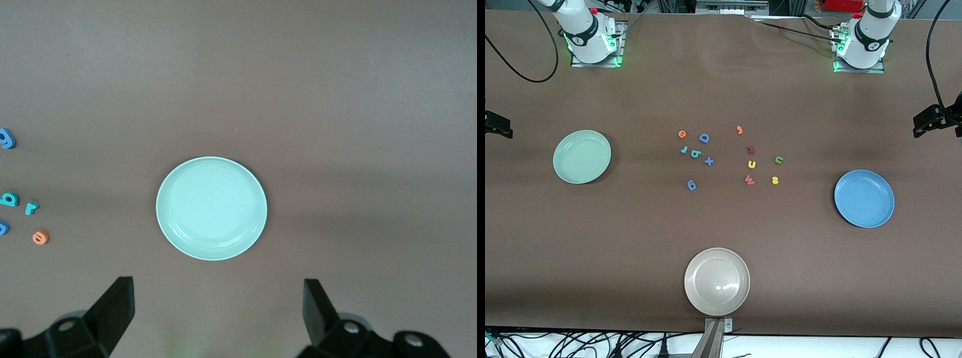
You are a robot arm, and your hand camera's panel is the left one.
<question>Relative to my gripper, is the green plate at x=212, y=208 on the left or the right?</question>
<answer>Left.</answer>
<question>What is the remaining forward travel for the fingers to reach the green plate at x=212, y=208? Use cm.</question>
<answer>37.2 cm.</answer>
